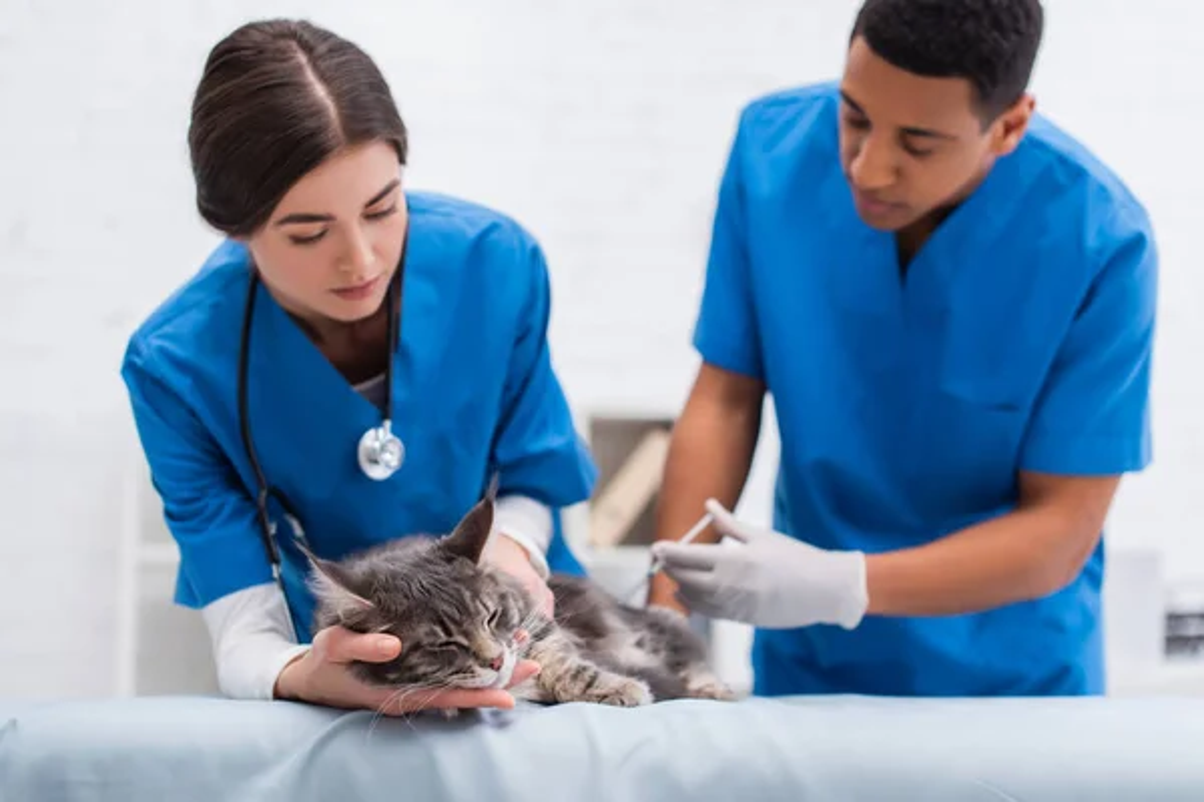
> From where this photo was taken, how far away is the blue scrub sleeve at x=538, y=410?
5.4 feet
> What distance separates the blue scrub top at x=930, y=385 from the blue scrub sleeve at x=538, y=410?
1.1 feet
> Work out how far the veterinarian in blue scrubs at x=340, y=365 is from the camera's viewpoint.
5.2 feet
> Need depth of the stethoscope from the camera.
5.1 feet
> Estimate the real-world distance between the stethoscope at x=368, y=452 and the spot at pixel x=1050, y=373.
1.9 feet
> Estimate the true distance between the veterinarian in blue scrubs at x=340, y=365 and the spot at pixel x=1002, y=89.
2.0 feet
